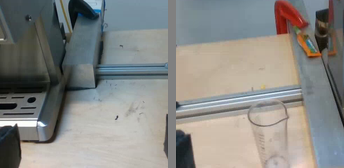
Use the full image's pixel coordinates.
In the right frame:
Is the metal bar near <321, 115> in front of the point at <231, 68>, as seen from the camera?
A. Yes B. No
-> A
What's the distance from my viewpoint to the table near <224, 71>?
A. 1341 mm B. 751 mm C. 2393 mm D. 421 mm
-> B
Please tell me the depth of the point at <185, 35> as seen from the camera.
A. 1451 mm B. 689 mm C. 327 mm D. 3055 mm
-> A
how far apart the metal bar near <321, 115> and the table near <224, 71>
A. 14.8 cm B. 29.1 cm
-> B
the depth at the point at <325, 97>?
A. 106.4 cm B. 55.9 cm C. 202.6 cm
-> B
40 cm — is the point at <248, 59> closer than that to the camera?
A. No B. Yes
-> A
